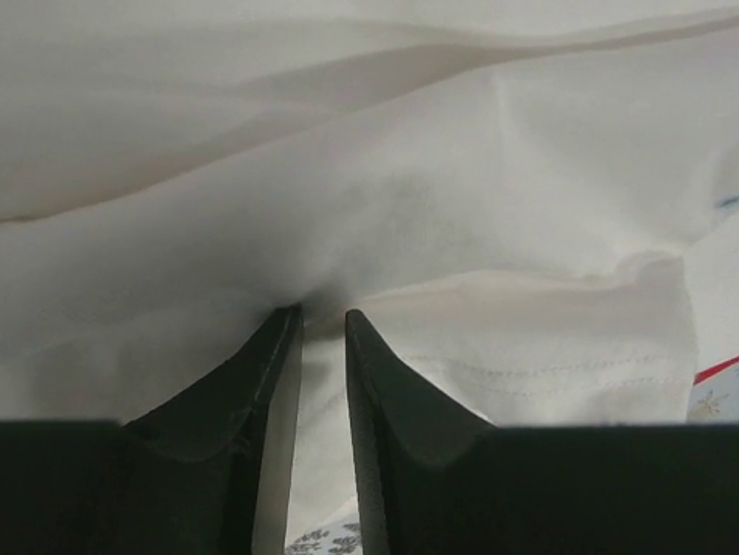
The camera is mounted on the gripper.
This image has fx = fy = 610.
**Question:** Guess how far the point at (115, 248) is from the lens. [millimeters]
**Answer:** ~111 mm.

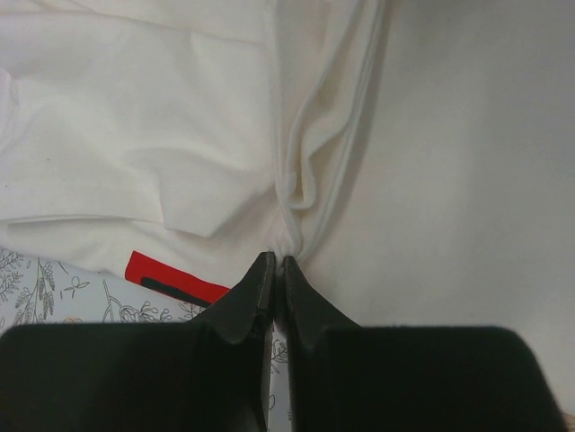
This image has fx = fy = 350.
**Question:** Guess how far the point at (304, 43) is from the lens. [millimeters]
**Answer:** ~153 mm.

